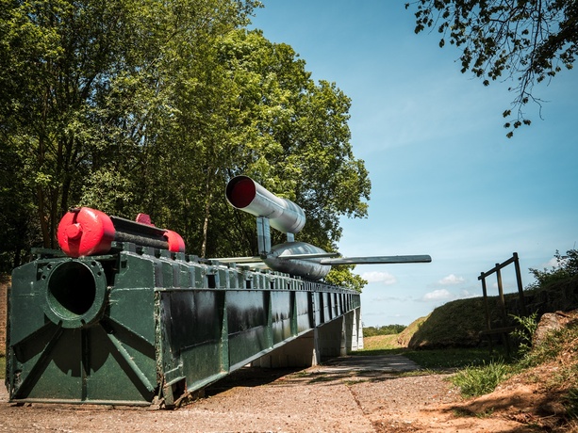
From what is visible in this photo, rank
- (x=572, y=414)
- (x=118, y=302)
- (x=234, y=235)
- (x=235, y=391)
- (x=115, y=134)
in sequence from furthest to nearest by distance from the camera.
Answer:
(x=234, y=235) → (x=115, y=134) → (x=235, y=391) → (x=118, y=302) → (x=572, y=414)

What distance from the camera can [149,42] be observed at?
79.5 feet

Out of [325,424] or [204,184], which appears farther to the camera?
[204,184]

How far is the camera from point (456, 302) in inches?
958

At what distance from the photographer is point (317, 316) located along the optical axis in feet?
52.7

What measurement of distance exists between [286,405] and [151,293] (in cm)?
292

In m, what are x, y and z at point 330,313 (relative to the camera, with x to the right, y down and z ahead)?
(1.47, 3.46, 18.38)

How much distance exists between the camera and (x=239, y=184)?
484 inches

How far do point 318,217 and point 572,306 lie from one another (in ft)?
65.6

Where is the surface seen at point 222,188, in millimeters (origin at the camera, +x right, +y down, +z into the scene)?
(-3807, -1584, 29586)

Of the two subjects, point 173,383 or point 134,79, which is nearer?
point 173,383

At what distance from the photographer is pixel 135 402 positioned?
6.87m

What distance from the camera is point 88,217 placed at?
7.23m

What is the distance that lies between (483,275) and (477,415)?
9.13 m

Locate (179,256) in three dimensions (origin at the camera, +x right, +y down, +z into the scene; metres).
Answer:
(-1.66, 0.61, 7.93)

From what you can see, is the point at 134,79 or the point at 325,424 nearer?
the point at 325,424

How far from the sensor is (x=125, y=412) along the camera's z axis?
264 inches

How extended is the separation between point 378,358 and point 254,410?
1290cm

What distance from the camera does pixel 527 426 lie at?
5530 millimetres

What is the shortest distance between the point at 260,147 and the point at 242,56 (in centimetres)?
644

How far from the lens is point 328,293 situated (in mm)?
18475

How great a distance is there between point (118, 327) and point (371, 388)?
4.85m

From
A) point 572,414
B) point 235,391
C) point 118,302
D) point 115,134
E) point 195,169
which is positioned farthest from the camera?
point 195,169
